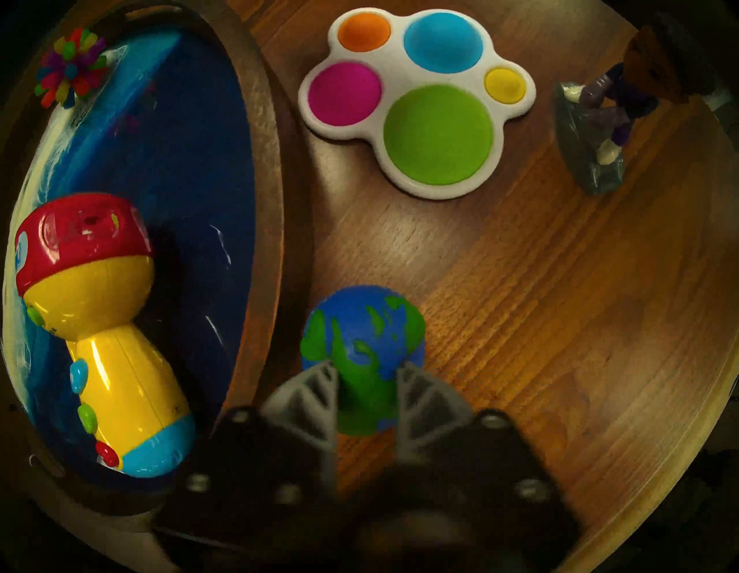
Q1. How far off is the tray at (x=266, y=200) from whoever took this picture? Roughly is fine.
A1. About 118 mm.

Q2. the globe ball at (x=362, y=352) or the spot at (x=606, y=261) nearer to camera
A2. The globe ball at (x=362, y=352).

Q3. What's the as-the-crow-flies distance from the globe ball at (x=362, y=352) to the tray at (x=266, y=200)? Roughly is fine.
A3. About 76 mm.

